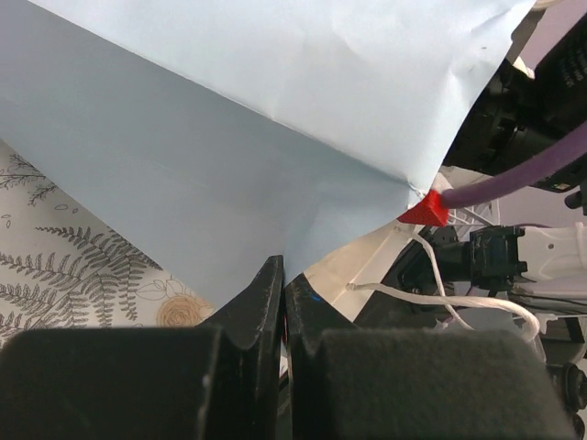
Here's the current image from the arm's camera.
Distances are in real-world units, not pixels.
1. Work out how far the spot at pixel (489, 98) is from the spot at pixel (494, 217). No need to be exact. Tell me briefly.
About 69 centimetres.
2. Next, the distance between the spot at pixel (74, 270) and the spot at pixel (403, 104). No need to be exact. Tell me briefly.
Roughly 26 centimetres.
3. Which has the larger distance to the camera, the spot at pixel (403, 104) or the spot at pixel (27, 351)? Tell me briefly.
The spot at pixel (403, 104), it's more distant.
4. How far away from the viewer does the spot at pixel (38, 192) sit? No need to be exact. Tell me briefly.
It's about 26 centimetres away.
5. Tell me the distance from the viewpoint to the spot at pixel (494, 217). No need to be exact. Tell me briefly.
Somewhere near 78 centimetres.
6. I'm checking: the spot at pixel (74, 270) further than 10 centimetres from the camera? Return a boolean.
true
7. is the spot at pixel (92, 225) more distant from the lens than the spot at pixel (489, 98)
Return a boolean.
true
